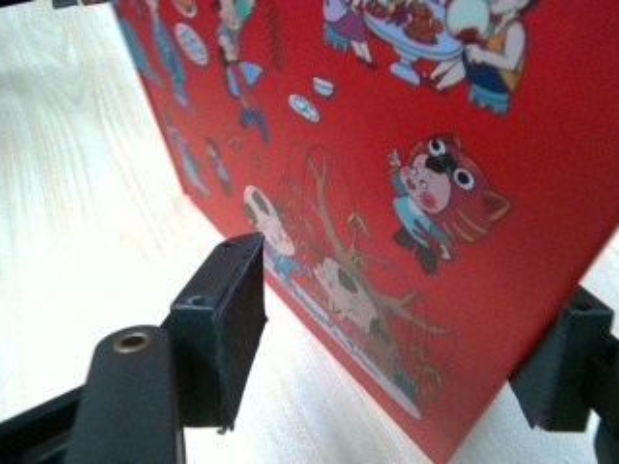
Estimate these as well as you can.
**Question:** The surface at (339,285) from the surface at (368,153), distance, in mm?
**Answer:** Straight line: 48 mm.

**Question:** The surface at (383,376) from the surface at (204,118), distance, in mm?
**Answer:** Straight line: 106 mm.

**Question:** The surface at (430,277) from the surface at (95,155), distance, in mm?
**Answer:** Straight line: 232 mm.

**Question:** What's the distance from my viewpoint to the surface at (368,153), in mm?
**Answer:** The surface at (368,153) sits about 75 mm away.

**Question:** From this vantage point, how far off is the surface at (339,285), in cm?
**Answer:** The depth is 11.4 cm.

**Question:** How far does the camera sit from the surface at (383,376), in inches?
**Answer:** 5.3 in or so.

